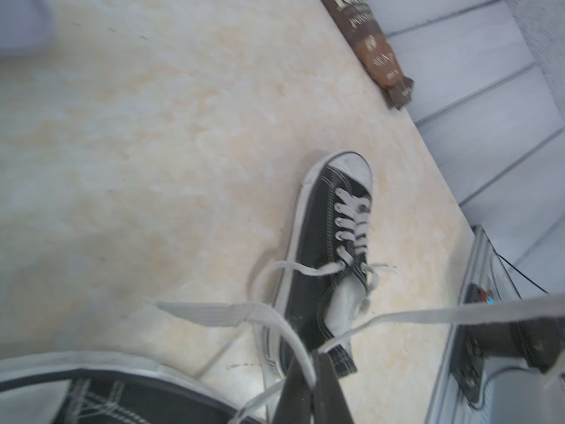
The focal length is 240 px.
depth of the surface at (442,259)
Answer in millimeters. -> Approx. 406 mm.
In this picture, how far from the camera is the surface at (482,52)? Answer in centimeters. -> Approx. 45.6 cm.
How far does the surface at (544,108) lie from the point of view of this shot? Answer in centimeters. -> Approx. 42.2 cm.
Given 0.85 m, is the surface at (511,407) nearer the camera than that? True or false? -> True.
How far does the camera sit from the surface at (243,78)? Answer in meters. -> Approx. 0.284 m.
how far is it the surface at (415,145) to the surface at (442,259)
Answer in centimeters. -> Approx. 23.4 cm.
